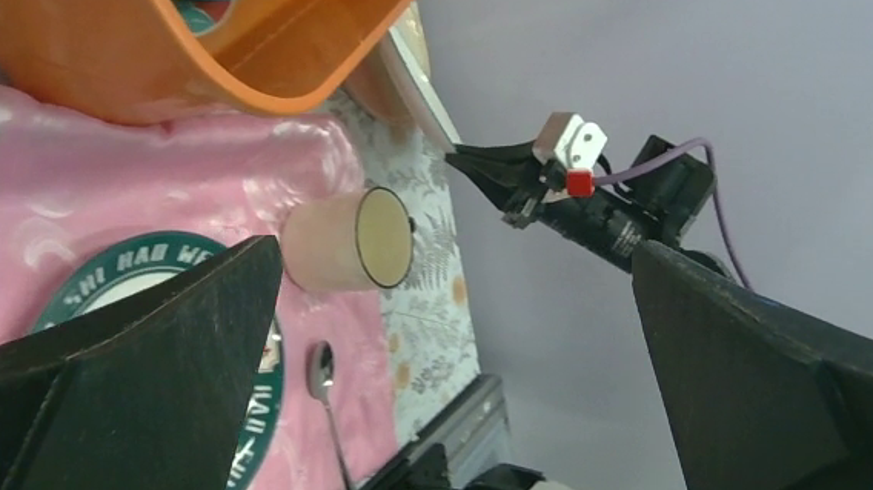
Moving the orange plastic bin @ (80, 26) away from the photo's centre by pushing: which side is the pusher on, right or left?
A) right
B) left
A
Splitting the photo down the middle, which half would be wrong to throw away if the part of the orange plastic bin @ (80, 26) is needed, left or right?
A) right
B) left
B
